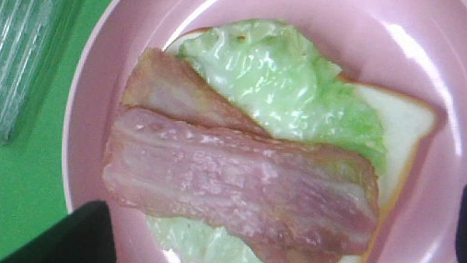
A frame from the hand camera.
**lateral/vertical alignment correction for the sandwich located at 286,86**
For a straight-on approach to the sandwich located at 286,86, shift the end effector 0.6 cm right and 0.9 cm up.

**Distance from the jaw tips to the sandwich located at 286,86 along the approach axis?**
The forward offset of the sandwich located at 286,86 from the gripper's fingertips along the gripper's axis is 9.0 cm.

